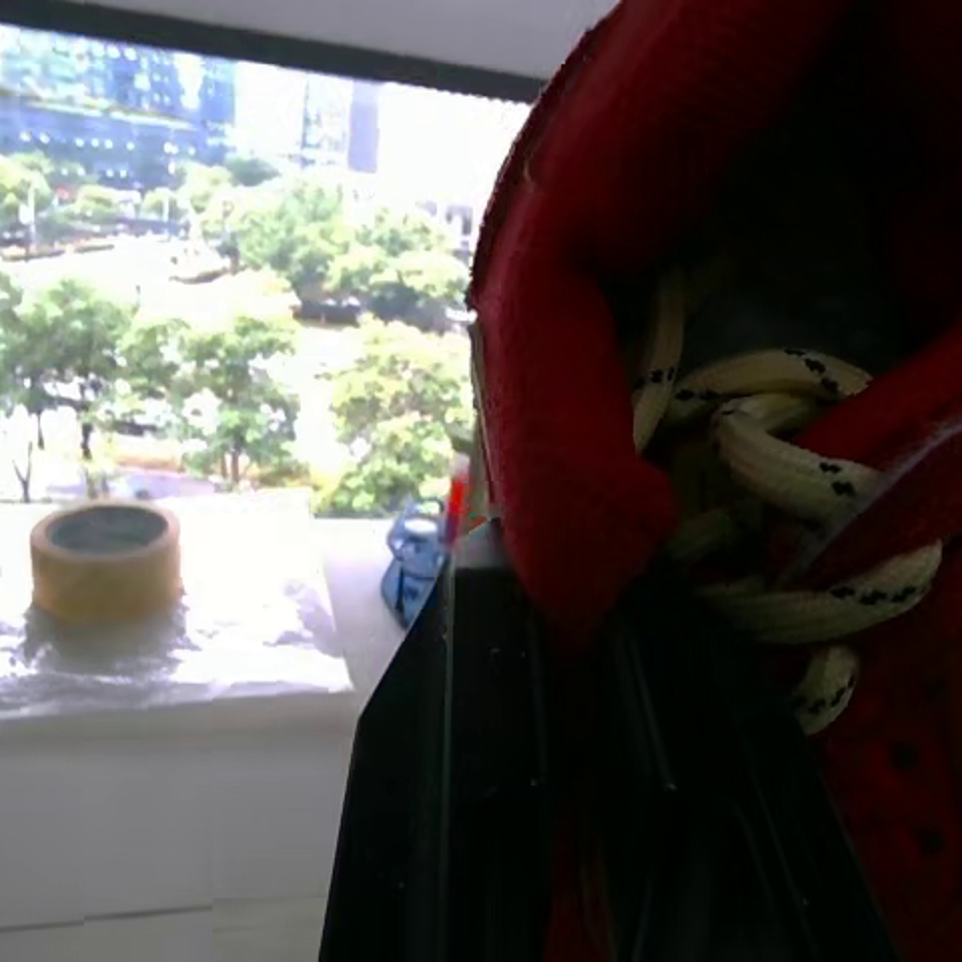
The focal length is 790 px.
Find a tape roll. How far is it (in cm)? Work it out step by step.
Pixel: (105, 560)
Endpoints: (33, 563), (179, 563)
Size in pixels = 179 - 33 = 146 px
True size ≈ 9.4 cm
Distance from the camera = focal length × true size / size in pixels = 790 × 9.4 / 146 = 50.9 cm
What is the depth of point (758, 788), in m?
0.058
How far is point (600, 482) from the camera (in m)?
0.063
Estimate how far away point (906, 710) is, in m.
0.082
